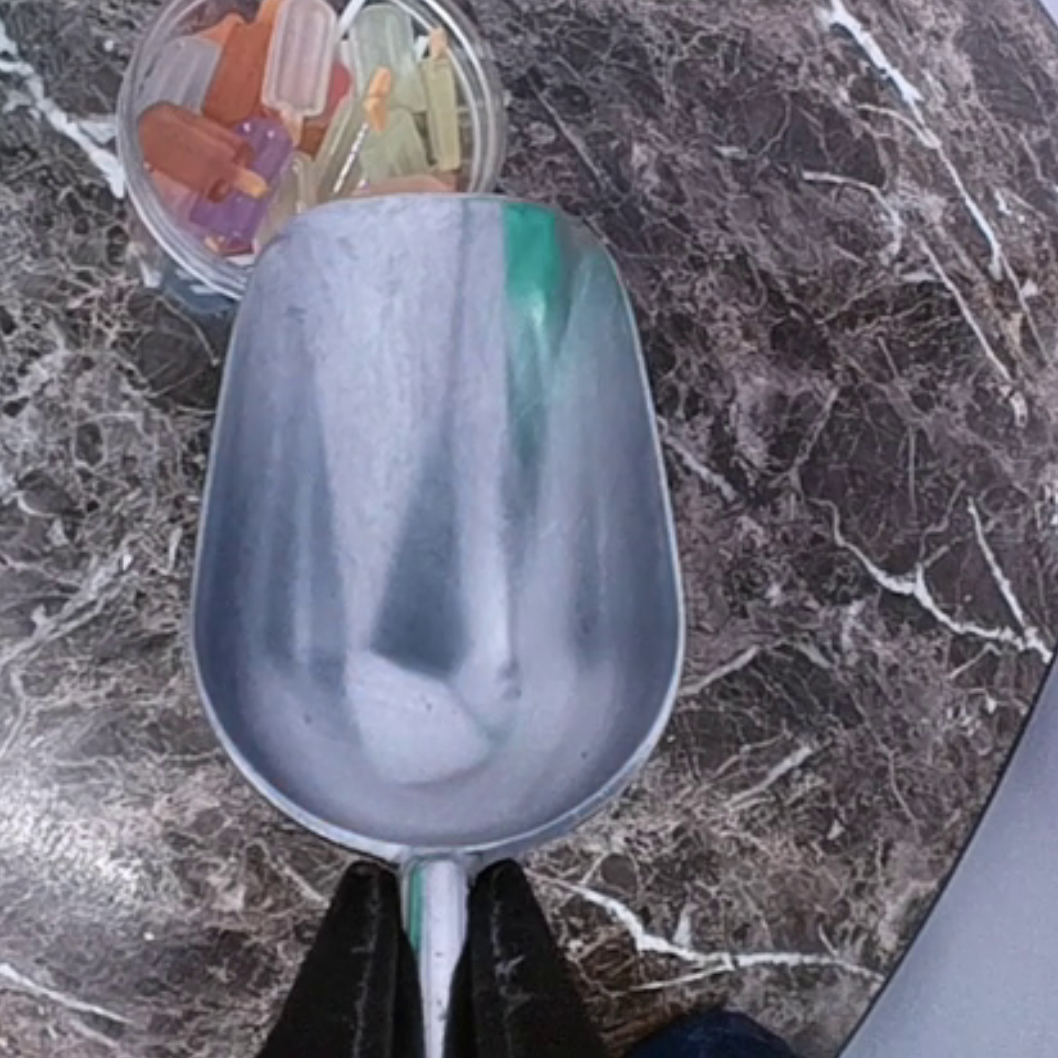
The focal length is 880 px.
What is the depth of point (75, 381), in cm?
21.4
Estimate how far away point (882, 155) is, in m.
0.303
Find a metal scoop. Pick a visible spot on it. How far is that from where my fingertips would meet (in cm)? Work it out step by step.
Where the fingertips would meet: at (430, 897), depth ≈ 9.4 cm
Metal scoop: at (440, 512), depth ≈ 10.8 cm
Ahead = object depth - fingertip depth = 10.8 - 9.4 = 1.4 cm
Right of the fingertips ≈ 0.1 cm
Down from the fingertips ≈ -4.4 cm
Distance = √(ahead² + right² + down²) = √(1.4² + 0.1² + (-4.4)²) = 4.6 cm
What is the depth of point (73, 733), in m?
0.215
